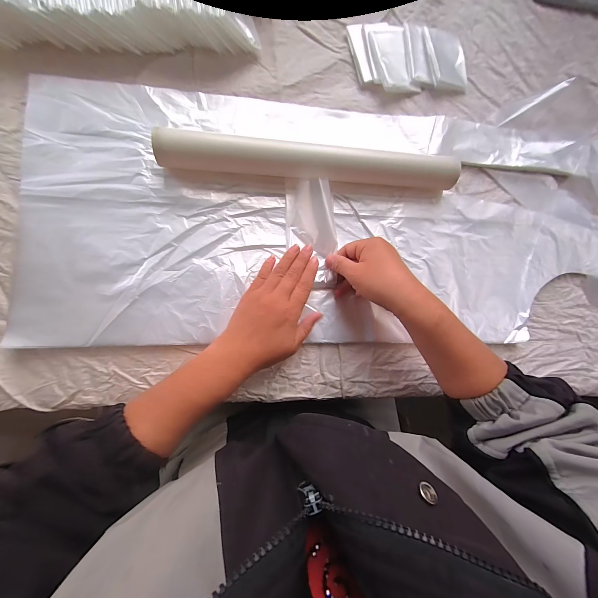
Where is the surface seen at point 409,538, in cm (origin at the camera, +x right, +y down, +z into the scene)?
(5.2, 11.2, 12.3)

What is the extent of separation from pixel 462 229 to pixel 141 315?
1.388 ft

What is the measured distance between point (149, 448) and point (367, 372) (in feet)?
0.805

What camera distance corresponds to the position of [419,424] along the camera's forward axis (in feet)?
1.612

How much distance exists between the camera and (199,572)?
14.2cm

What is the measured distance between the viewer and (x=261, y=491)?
7.70 inches

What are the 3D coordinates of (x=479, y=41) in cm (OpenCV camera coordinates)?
(27.6, -39.5, 40.1)

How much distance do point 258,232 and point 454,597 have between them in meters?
0.322

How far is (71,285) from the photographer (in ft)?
0.957

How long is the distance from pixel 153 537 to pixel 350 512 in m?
0.121

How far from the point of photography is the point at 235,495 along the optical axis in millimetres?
186

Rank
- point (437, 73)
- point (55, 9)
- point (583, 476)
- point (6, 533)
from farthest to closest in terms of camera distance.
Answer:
point (437, 73) → point (55, 9) → point (583, 476) → point (6, 533)

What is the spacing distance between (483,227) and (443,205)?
0.211 feet

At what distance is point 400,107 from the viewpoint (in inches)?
14.69

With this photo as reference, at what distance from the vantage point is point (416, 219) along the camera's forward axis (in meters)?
0.354

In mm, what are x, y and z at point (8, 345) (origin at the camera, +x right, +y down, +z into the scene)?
(-303, 48, 273)

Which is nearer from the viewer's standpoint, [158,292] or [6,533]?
[6,533]

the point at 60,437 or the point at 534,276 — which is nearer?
the point at 60,437

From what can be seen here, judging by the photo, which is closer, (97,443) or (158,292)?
(97,443)

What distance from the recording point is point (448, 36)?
1.272 ft

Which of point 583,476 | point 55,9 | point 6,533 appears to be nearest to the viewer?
point 6,533

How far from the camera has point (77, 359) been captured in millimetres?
295

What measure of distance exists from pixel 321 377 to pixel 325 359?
2.4cm
